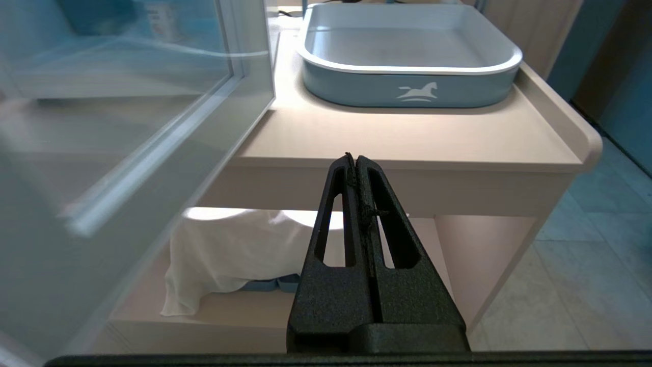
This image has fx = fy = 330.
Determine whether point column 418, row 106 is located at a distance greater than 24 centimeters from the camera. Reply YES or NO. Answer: YES
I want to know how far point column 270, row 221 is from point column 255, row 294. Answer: approx. 23.5 centimeters
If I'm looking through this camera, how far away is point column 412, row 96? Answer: approx. 47.2 centimeters
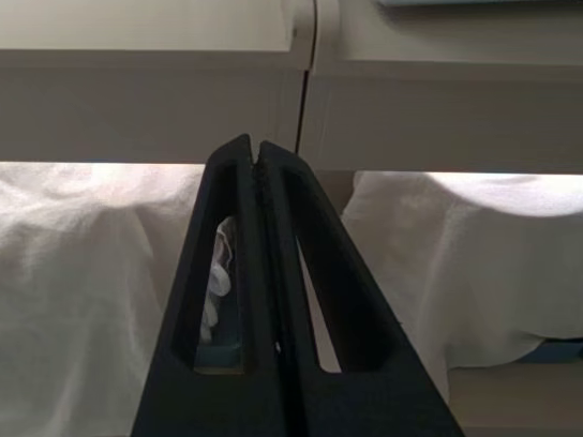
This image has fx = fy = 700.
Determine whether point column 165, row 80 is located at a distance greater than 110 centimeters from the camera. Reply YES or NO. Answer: NO
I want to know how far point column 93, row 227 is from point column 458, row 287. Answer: approx. 40.6 centimeters
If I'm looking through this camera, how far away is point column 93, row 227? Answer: approx. 72.9 centimeters
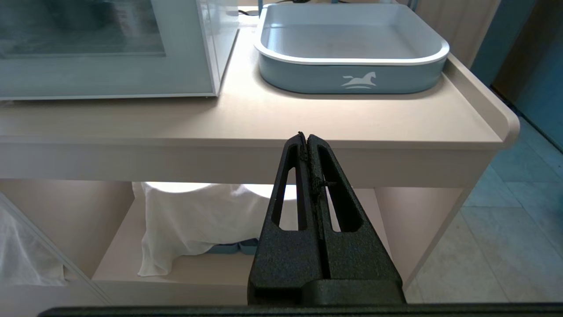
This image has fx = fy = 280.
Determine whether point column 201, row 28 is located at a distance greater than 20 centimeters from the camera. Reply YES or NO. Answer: YES
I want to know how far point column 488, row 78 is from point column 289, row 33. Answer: approx. 207.0 centimeters
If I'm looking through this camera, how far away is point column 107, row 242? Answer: approx. 81.8 centimeters
